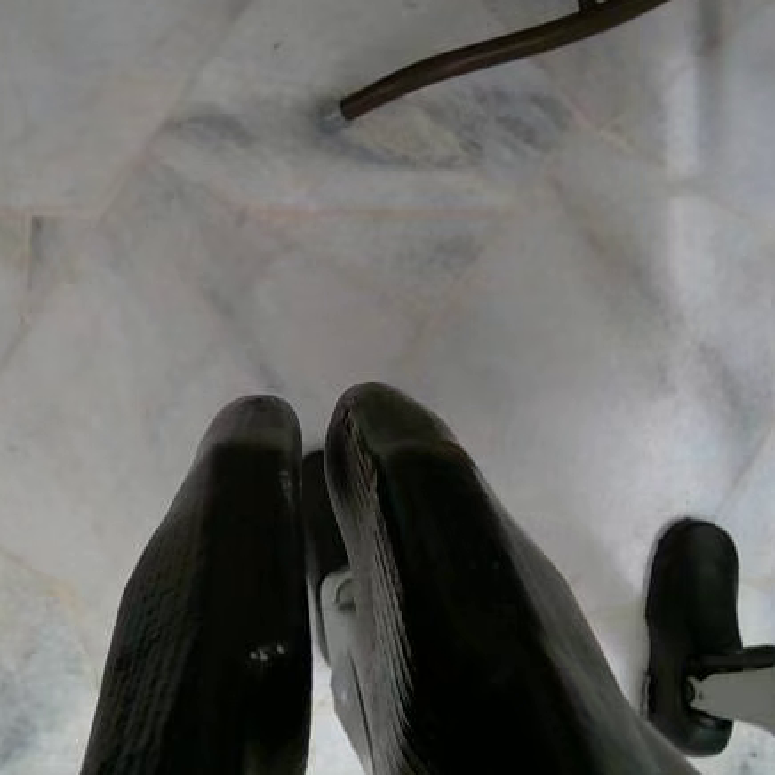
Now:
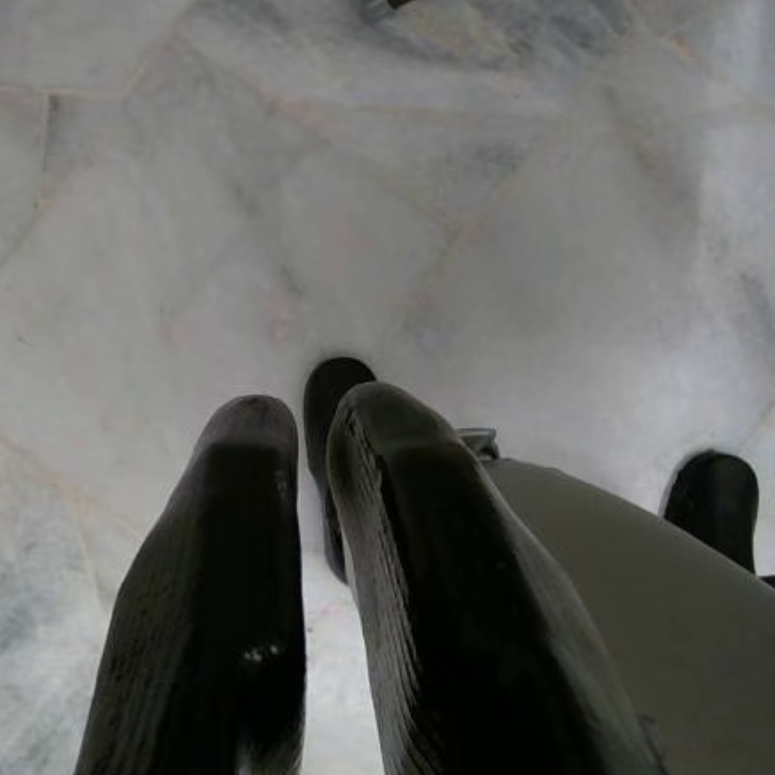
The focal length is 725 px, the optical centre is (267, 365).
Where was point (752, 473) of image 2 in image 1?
[730, 539]
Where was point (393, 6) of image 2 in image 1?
[349, 118]
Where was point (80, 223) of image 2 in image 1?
[66, 335]
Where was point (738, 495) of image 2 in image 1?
[718, 561]
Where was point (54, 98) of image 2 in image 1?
[36, 220]
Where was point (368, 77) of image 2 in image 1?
[330, 182]
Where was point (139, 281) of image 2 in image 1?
[124, 387]
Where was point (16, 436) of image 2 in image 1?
[12, 544]
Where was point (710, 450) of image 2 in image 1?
[686, 518]
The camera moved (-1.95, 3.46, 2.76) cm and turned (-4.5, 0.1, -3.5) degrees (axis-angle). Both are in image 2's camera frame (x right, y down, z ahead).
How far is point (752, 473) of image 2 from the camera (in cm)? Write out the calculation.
In image 1: (730, 539)
Lens distortion: small
Without the rotation = (730, 539) rotated by (4.5, -0.1, 3.5) degrees = (711, 507)
Parallax in x = 711 - 752 = -41 px
Pixels from centre = 711 - 267 = 444 px
Depth = (focal length * move right - pixels from centre * move ahead) / parallax = (725 * (-1.95) - 444 * 2.76) / (-41) = (-1413.75 - 1225.44) / (-41) = -2639.19 / (-41) = 64.4 cm
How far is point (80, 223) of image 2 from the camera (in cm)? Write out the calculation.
In image 1: (66, 335)
Lens distortion: small
Without the rotation = (66, 335) rotated by (4.5, -0.1, 3.5) degrees = (67, 265)
Parallax in y = 265 - 223 = 42 px
Pixels from centre = 265 - 365 = -100 px
Depth = (focal length * move down - pixels from centre * move ahead) / parallax = (725 * 3.46 - (-100) * 2.76) / 42 = (2508.5 - (-276)) / 42 = 2784.5 / 42 = 66.3 cm
